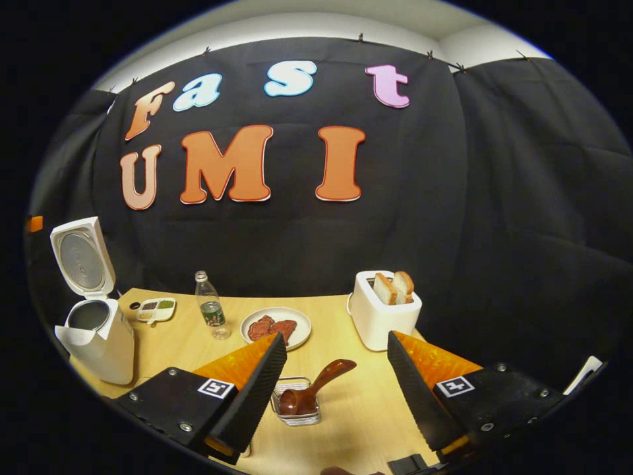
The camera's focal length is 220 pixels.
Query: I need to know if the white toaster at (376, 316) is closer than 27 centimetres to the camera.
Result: Nope.
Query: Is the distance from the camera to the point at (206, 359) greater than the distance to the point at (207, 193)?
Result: Nope.
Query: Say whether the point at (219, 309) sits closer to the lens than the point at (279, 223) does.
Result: Yep.
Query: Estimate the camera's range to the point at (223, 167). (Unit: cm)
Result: About 68.4 centimetres.
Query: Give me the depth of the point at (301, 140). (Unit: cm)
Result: About 69.0 centimetres.
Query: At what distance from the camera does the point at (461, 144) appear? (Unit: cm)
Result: About 72.3 centimetres.
